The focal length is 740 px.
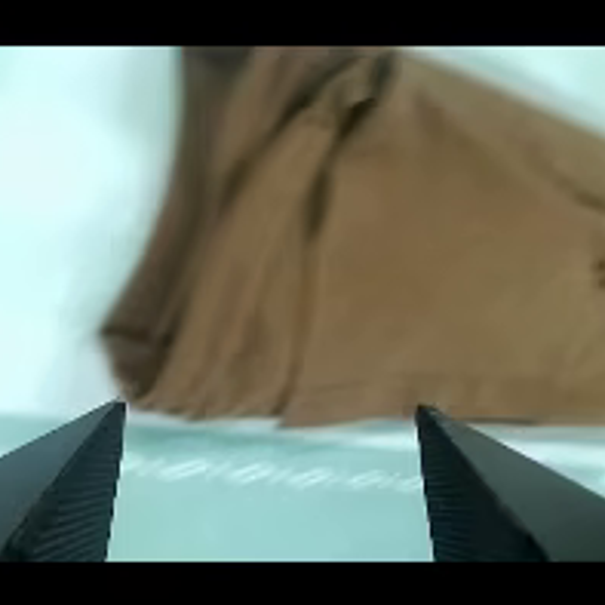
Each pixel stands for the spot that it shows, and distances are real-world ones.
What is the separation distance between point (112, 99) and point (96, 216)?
0.156 ft

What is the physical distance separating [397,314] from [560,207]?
11.8cm

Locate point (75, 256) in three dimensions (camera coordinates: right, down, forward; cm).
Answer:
(-9.4, -1.9, 30.3)

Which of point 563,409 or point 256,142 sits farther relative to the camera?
point 563,409

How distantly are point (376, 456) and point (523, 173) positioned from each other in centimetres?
17.1

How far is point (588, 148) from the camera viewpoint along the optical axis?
41.7 cm

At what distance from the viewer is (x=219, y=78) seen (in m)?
0.311

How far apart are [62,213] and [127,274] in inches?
1.46

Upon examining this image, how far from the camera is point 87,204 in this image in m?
0.302

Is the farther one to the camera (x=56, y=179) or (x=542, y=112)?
(x=542, y=112)

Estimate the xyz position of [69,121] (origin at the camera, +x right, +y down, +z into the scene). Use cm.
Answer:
(-9.3, -7.2, 29.2)

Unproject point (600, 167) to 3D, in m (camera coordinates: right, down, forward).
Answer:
(0.169, -0.077, 0.424)

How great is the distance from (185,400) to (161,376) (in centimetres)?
1.7

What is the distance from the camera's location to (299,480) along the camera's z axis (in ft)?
1.235

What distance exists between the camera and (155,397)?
324mm

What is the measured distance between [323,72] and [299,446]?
7.12 inches

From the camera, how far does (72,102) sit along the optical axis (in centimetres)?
29.1

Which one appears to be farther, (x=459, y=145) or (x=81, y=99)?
(x=459, y=145)

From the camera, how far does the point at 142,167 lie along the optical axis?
0.309 metres

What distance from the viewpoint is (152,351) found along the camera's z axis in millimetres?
320

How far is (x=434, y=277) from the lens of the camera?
39.0 cm
